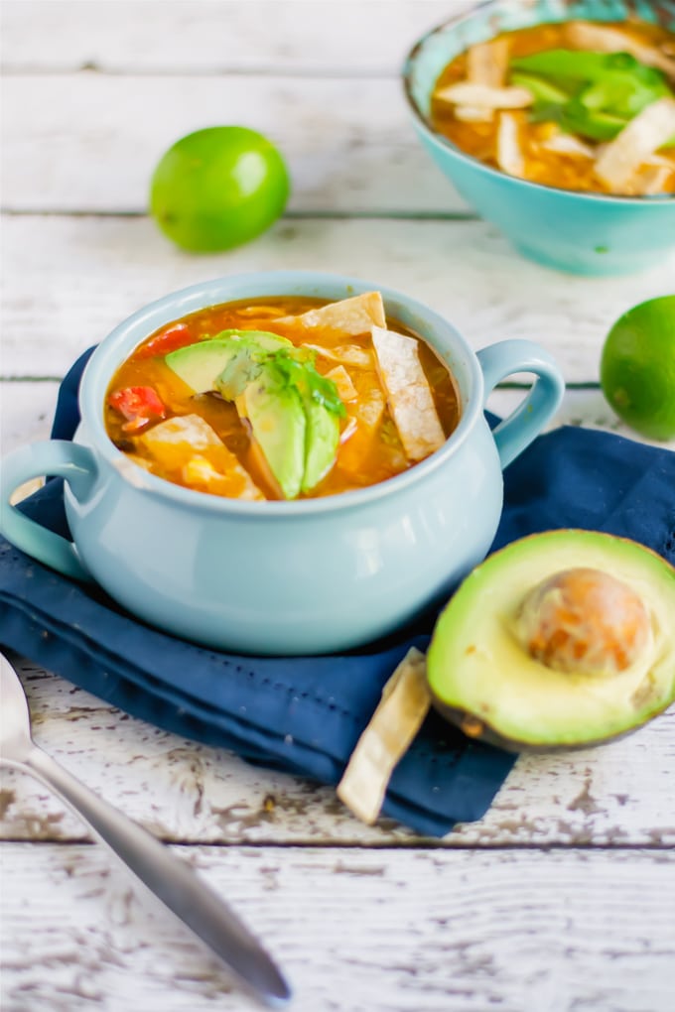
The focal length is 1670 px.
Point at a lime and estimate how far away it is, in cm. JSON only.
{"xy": [218, 189], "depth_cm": 69.2}
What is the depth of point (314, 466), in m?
0.47
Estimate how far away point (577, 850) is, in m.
0.46
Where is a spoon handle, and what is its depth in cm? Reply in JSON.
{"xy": [167, 880], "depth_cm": 43.9}
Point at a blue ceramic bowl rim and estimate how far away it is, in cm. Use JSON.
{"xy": [237, 506], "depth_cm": 45.2}
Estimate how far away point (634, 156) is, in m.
0.67
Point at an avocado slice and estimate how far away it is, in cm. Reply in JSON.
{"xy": [276, 426], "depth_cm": 47.6}
